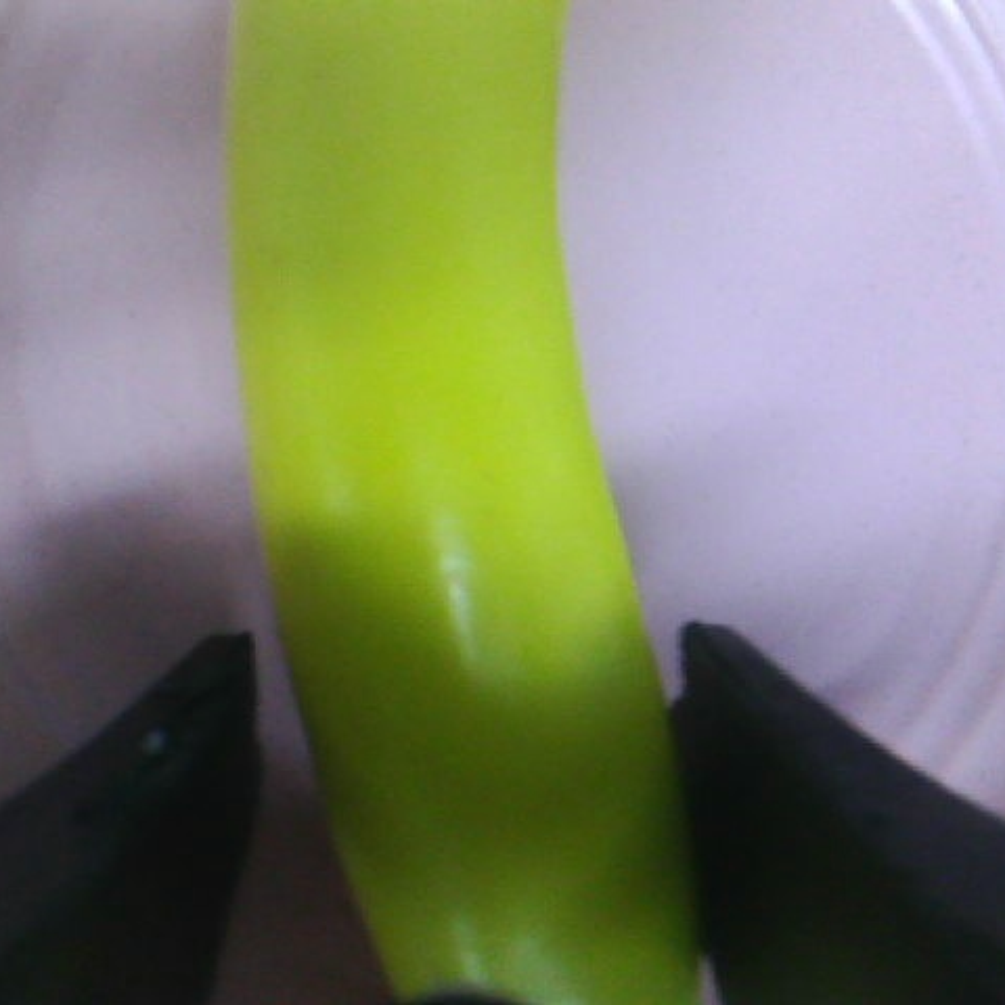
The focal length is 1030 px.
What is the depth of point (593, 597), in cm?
9.8
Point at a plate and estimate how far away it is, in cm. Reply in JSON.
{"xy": [838, 315], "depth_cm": 15.2}
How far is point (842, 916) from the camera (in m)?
0.07
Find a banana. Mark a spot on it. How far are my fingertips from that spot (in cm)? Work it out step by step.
Where the fingertips would meet: pixel (458, 753), depth ≈ 11.6 cm
Banana: pixel (421, 463), depth ≈ 9.4 cm
Forward = object depth - fingertip depth = 9.4 - 11.6 = -2.2 cm
Right of the fingertips ≈ -0.3 cm
Down from the fingertips ≈ -3.3 cm
Straight-line distance = sqrt(forward^2 + right^2 + down^2) = sqrt((-2.2)^2 + (-0.3)^2 + (-3.3)^2) = 4.0 cm
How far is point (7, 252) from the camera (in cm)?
11.8
